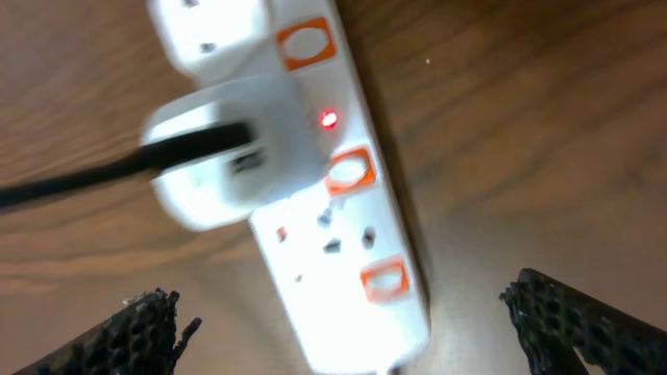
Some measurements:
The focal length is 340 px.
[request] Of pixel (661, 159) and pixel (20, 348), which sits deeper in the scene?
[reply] pixel (20, 348)
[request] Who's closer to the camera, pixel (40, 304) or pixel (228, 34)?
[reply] pixel (228, 34)
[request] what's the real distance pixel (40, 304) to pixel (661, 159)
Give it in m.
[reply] 0.418 meters
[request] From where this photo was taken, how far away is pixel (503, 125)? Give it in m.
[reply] 0.153 meters
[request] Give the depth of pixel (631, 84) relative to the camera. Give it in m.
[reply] 0.138 meters
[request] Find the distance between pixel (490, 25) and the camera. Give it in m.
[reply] 0.142 meters
